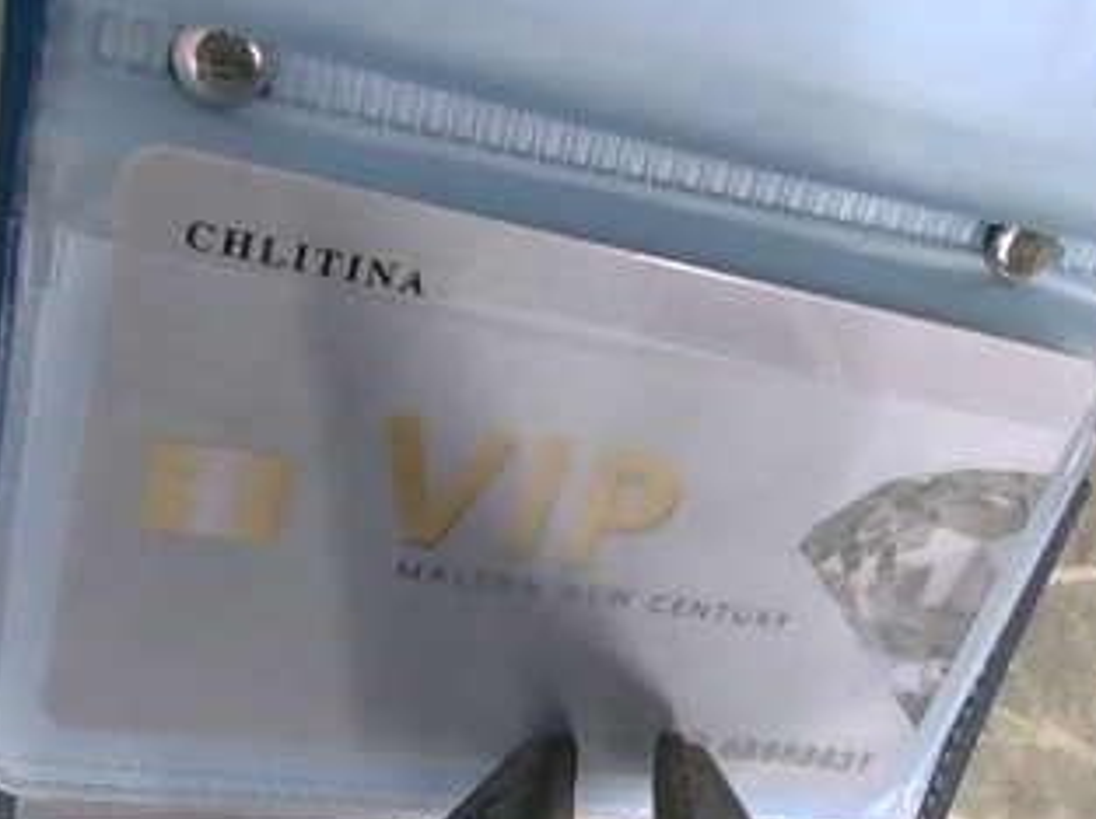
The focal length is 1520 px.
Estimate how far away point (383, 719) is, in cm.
14.0
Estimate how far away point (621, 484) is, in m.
0.134
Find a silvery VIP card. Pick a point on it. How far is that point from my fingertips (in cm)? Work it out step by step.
Where the fingertips would meet: pixel (606, 771), depth ≈ 14.9 cm
Silvery VIP card: pixel (523, 481), depth ≈ 13.1 cm
Forward = object depth − fingertip depth = 13.1 − 14.9 = -1.8 cm
Right of the fingertips ≈ -0.6 cm
Down from the fingertips ≈ -2.7 cm
Distance = √(forward² + right² + down²) = √((-1.8)² + (-0.6)² + (-2.7)²) = 3.3 cm
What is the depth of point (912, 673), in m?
0.151
